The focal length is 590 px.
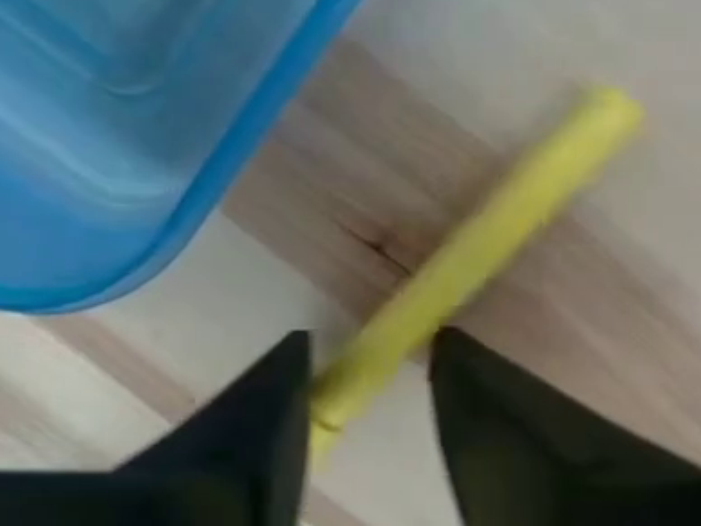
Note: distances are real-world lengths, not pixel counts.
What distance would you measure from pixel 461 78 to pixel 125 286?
69 millimetres

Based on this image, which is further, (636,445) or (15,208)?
(15,208)

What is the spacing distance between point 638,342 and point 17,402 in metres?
0.127

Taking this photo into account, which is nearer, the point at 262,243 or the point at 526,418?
the point at 526,418

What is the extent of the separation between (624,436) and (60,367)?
0.105 meters

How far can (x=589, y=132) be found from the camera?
95 millimetres

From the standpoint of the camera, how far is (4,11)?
0.312 ft

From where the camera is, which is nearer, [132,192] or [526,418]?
[526,418]

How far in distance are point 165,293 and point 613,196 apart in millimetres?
84

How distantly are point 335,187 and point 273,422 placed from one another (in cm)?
4.9

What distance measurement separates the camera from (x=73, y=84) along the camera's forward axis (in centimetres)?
9.8

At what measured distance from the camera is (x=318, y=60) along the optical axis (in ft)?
0.321

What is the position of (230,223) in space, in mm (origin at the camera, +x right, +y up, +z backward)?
(-23, 7, -108)

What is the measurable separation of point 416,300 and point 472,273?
1.0 centimetres

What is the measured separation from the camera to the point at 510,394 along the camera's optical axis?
0.256 ft

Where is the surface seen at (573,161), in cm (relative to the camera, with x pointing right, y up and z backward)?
(3.5, 1.6, -9.5)

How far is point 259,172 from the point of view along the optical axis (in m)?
0.105

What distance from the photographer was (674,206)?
104 mm

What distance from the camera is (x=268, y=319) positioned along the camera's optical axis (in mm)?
113

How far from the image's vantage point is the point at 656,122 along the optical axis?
9.9 cm

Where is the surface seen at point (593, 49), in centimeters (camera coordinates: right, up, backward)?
(3.9, 3.5, -9.6)
